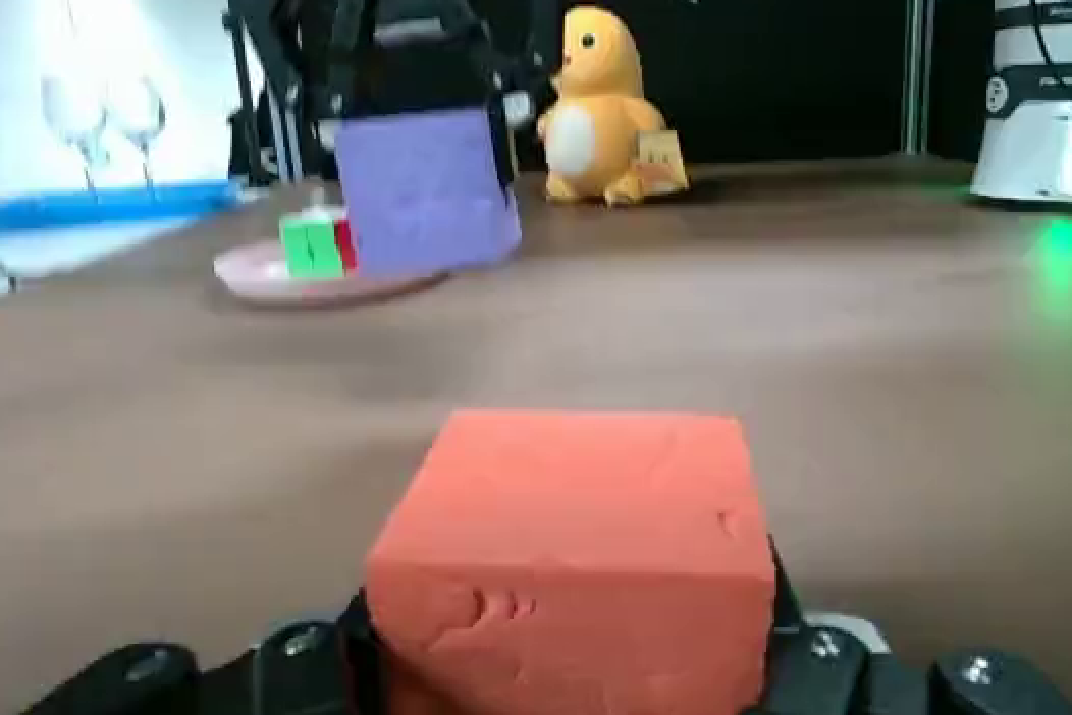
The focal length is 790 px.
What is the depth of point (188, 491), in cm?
29.1
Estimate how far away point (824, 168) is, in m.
1.30
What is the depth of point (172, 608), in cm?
22.3
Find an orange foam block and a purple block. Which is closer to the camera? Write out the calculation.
Orange foam block: pixel (571, 577), depth ≈ 11.1 cm
Purple block: pixel (431, 210), depth ≈ 38.8 cm
Depths: 11.1 < 38.8
Closer: orange foam block
